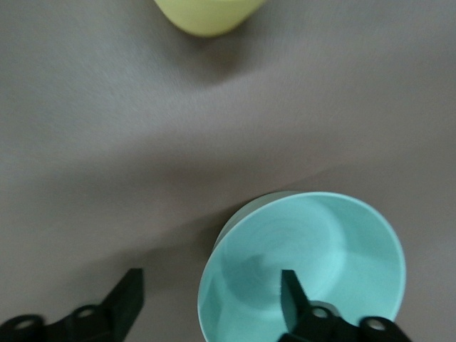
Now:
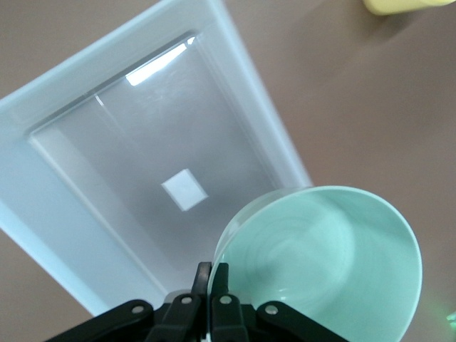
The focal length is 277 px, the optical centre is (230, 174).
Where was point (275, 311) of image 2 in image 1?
on the gripper
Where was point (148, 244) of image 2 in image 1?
out of view
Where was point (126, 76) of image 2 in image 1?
out of view
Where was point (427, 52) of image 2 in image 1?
[272, 148]
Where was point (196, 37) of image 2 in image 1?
out of view
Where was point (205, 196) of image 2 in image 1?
out of view
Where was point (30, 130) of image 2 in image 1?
out of view
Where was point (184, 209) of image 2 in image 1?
out of view
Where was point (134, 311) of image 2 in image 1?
on the gripper
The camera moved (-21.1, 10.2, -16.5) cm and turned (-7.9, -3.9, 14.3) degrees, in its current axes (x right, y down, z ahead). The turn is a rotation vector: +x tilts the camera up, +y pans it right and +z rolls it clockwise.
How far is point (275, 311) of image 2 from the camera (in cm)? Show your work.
In image 1: it moves with the camera, so can't triangulate
Depth ≈ 10.7 cm
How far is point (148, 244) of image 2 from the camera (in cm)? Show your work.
In image 1: out of view, so can't triangulate
Depth ≈ 36.1 cm
